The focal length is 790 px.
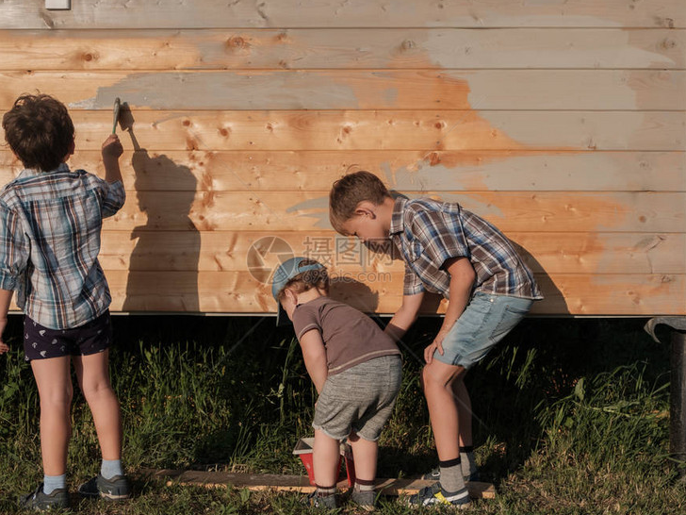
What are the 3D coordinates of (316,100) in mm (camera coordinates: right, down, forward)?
(-132, -770, 3898)

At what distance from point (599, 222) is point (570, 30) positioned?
3.09ft

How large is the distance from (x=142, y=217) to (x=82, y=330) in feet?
2.50

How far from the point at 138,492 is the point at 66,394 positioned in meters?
0.61

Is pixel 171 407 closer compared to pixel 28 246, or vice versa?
pixel 28 246

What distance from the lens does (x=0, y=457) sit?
4067 mm

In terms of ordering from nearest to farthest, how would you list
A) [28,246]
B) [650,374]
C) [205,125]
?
1. [28,246]
2. [205,125]
3. [650,374]

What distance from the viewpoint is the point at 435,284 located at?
3.72m

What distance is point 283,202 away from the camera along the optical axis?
12.9 feet

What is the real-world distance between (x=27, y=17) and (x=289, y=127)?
1403 millimetres

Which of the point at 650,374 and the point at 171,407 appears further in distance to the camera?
the point at 650,374

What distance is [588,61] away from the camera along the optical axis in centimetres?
389

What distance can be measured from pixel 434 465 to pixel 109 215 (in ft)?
6.91

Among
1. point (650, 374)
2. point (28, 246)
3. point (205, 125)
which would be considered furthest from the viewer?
point (650, 374)

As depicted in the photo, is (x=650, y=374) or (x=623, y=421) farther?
(x=650, y=374)

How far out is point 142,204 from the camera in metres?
3.95

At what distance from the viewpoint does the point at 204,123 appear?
3907 millimetres

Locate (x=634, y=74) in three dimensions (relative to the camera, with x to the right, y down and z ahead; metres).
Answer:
(1.41, -0.89, 3.90)

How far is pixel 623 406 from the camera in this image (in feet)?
14.4

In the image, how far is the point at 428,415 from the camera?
4645 mm

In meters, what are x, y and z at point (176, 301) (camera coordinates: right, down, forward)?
(-0.84, 0.22, 3.97)

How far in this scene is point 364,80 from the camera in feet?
12.8

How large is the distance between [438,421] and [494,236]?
87 cm
